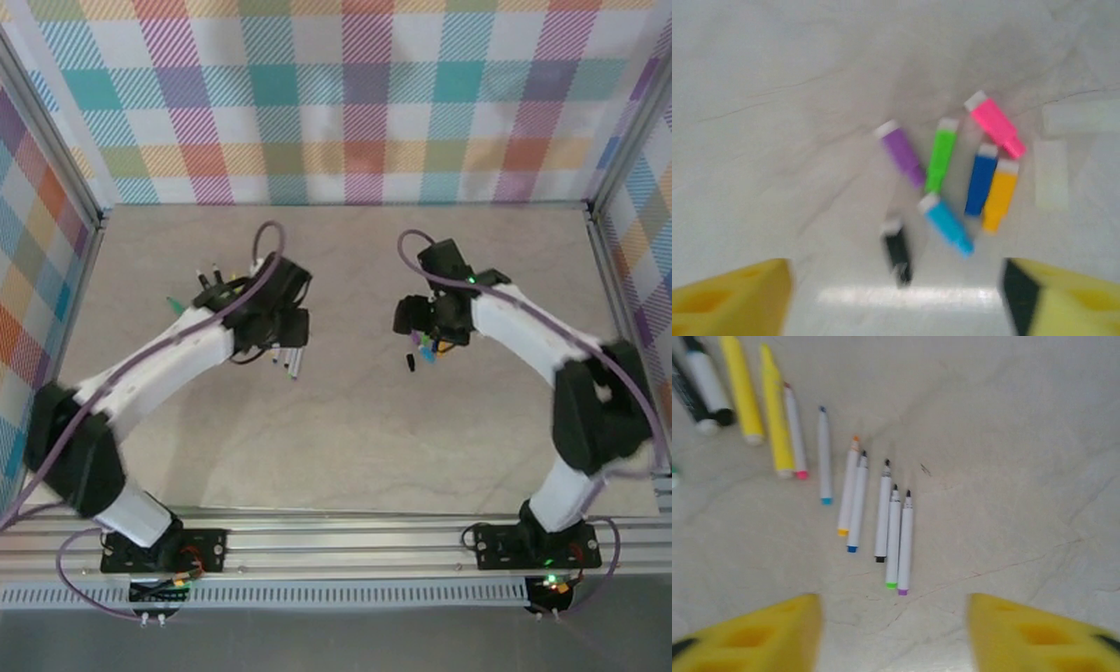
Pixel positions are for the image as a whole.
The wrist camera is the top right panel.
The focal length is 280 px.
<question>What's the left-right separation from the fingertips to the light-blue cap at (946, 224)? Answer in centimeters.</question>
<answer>3 cm to the right</answer>
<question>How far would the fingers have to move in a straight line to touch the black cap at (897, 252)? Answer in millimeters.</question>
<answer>77 mm</answer>
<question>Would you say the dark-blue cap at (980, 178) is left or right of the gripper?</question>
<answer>right</answer>
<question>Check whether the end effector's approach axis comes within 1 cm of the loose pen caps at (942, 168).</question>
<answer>nope</answer>
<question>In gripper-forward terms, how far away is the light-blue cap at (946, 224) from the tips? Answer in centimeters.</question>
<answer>6 cm</answer>
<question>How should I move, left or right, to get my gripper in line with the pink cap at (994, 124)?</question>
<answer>right</answer>
